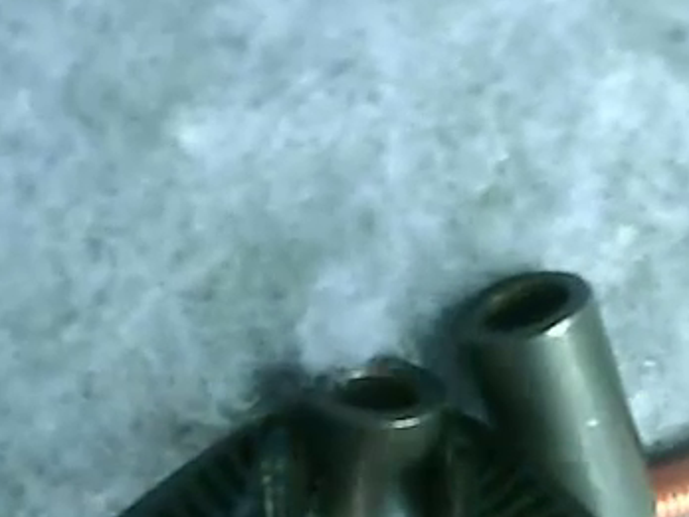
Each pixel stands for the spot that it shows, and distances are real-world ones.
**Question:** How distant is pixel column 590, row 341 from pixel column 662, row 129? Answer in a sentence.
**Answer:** Measured in 3D, the distance from pixel column 662, row 129 to pixel column 590, row 341 is 1.2 inches.

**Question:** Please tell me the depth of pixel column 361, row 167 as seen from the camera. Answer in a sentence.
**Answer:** The camera's distance to pixel column 361, row 167 comes out to 4.4 inches.

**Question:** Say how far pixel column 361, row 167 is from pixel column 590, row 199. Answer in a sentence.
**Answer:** From pixel column 361, row 167 to pixel column 590, row 199 it is 1.2 inches.

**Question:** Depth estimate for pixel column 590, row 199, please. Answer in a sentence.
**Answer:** Pixel column 590, row 199 appears at a camera distance of 4.6 inches.

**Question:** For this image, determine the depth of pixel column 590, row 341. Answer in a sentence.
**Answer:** Pixel column 590, row 341 appears at a camera distance of 4.3 inches.

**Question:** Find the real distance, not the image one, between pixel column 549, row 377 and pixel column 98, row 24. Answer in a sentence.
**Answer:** The estimated distance from pixel column 98, row 24 to pixel column 549, row 377 is 2.6 inches.

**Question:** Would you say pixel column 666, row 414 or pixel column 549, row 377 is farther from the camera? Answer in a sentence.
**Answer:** Of pixel column 666, row 414 and pixel column 549, row 377, the one with the larger depth is pixel column 666, row 414.

